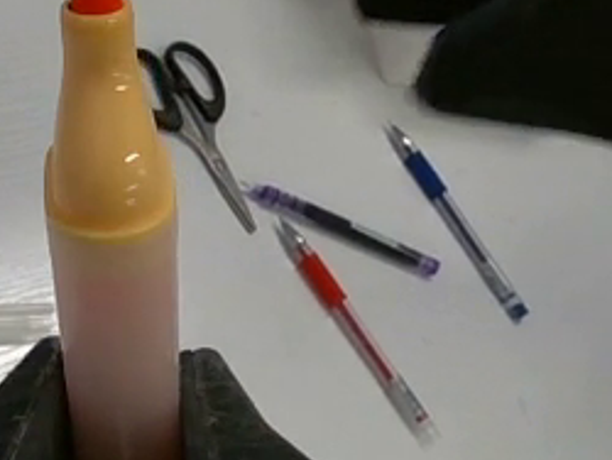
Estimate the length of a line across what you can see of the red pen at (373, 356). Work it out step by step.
Physical size ≈ 13.5 cm
Edge pixels: (276, 219), (431, 436)
Apparent size = √((431 - 276)² + (436 - 219)²) = 267 px
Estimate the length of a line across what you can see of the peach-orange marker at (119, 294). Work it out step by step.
Physical size ≈ 1.3 cm
Edge pixels: (58, 296), (177, 293)
Apparent size = √((177 - 58)² + (296 - 293)²) = 119 px
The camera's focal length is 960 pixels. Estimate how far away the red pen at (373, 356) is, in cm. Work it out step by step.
Distance = focal length × physical size / apparent size = 960 × 13.5 / 267 = 48.5 cm
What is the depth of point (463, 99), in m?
0.16
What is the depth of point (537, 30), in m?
0.16
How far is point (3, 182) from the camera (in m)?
0.45
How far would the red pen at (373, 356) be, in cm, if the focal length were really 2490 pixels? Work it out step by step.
Distance = focal length × physical size / apparent size = 2490 × 13.5 / 267 = 125.9 cm
